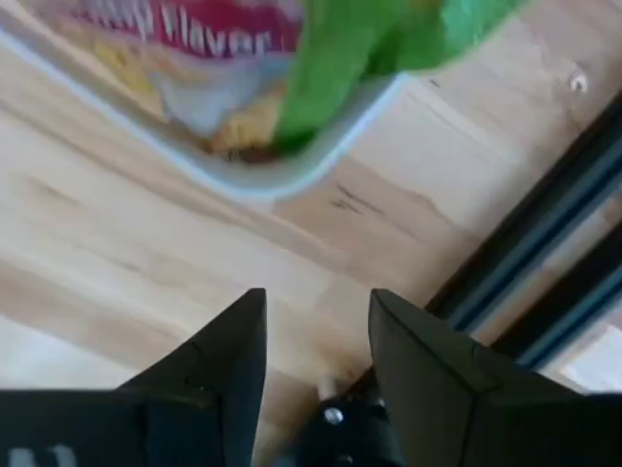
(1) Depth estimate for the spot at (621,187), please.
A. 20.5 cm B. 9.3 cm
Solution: A
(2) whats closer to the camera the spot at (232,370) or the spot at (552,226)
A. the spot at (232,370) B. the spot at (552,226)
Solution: A
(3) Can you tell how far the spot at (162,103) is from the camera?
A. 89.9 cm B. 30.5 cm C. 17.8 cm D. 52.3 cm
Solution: C
